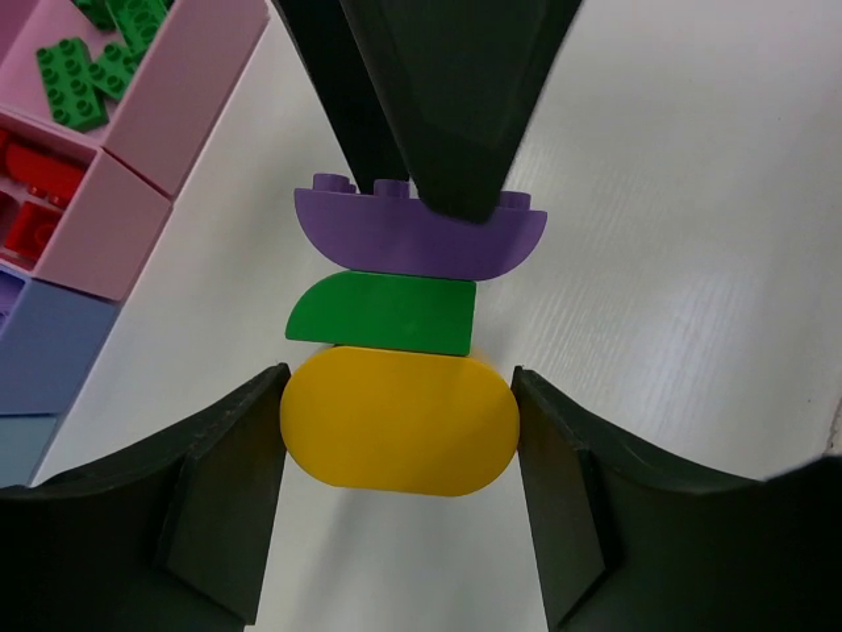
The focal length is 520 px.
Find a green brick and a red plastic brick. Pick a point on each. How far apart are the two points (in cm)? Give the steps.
Green brick: at (76, 105), depth ≈ 33.0 cm
Red plastic brick: at (48, 177), depth ≈ 30.1 cm
Gap across the image ≈ 5.4 cm
Depth gap = 33.0 - 30.1 = 2.9 cm
Total distance = √(gap across the image² + depth gap²) = √(5.4² + 2.9²) = 6.1 cm
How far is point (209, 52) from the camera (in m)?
0.309
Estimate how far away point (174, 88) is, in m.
0.293
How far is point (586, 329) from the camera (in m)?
0.304
